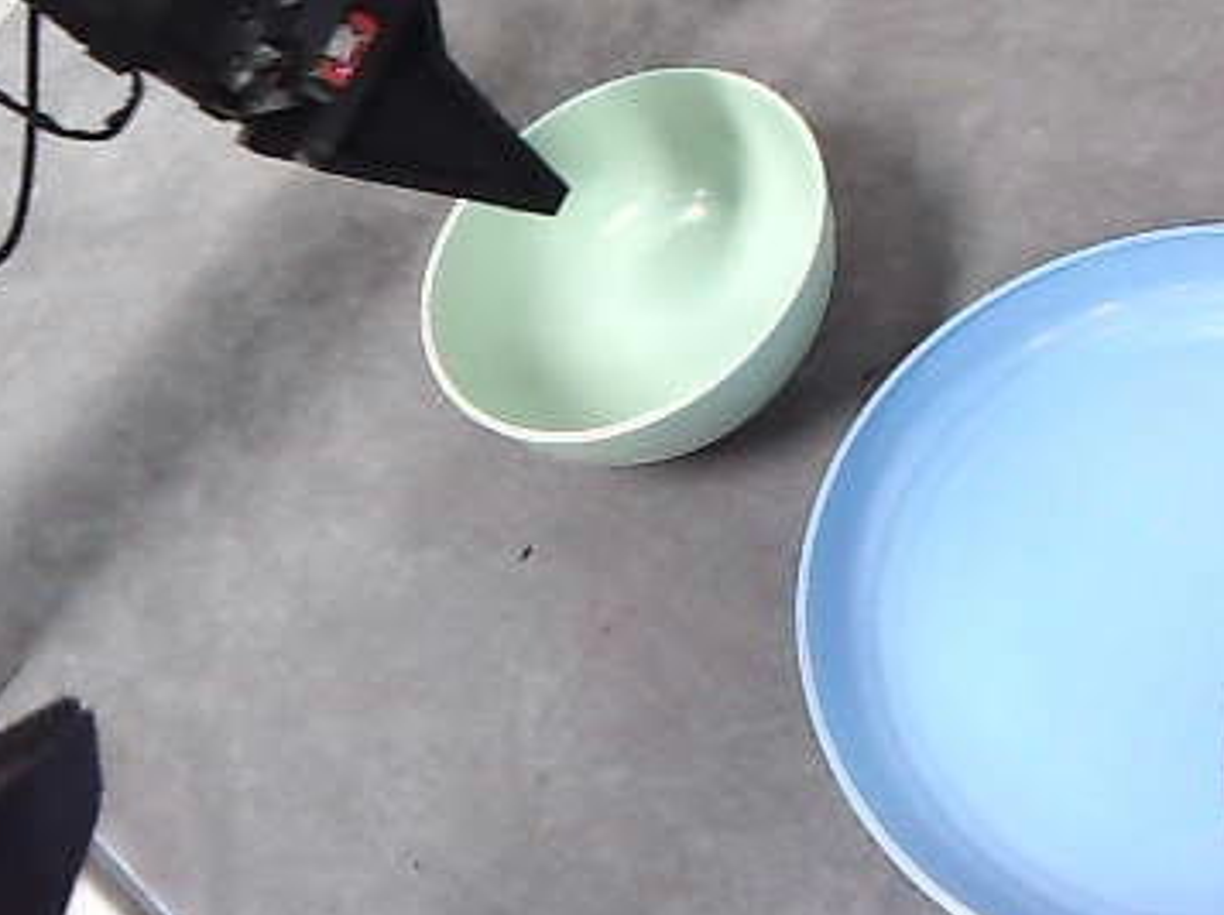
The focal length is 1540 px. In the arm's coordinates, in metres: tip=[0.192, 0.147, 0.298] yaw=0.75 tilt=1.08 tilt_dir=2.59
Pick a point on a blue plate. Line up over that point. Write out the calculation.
Blue plate: at (1205, 467)
Spot straight below the gripper: below the picture
Gap right in the picture: about 0.028 m
Gap up in the picture: about 0.174 m
Picture right, in the arm's axes = (cos(yaw), sin(yaw)) = (cos(0.75), sin(0.75)) = (0.732, 0.682)
Picture up, in the arm's axes = (-sin(yaw), cos(yaw)) = (-0.682, 0.732)
Move = gap right * picture right + gap up * picture up = 0.028 * (0.732, 0.682) + 0.174 * (-0.682, 0.732) = (-0.098, 0.146) m
Target = tip + move = (0.192, 0.147) + (-0.098, 0.146) = (0.094, 0.293) m
Distance to move = sqrt((-0.098)^2 + 0.146^2) = 0.176 m
Lined up before moving (within 0.02 m)? 0.176 >= 0.02, so no
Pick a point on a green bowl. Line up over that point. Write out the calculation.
Green bowl: at (612, 330)
Spot straight below the gripper: below the picture
Gap right in the picture: about -0.143 m
Gap up in the picture: about 0.268 m
Picture right, in the arm's axes = (cos(yaw), sin(yaw)) = (cos(0.75), sin(0.75)) = (0.732, 0.682)
Picture up, in the arm's axes = (-sin(yaw), cos(yaw)) = (-0.682, 0.732)
Move = gap right * picture right + gap up * picture up = -0.143 * (0.732, 0.682) + 0.268 * (-0.682, 0.732) = (-0.287, 0.099) m
Target = tip + move = (0.192, 0.147) + (-0.287, 0.099) = (-0.095, 0.246) m
Distance to move = sqrt((-0.287)^2 + 0.099^2) = 0.304 m
Lined up before moving (within 0.02 m)? 0.304 >= 0.02, so no
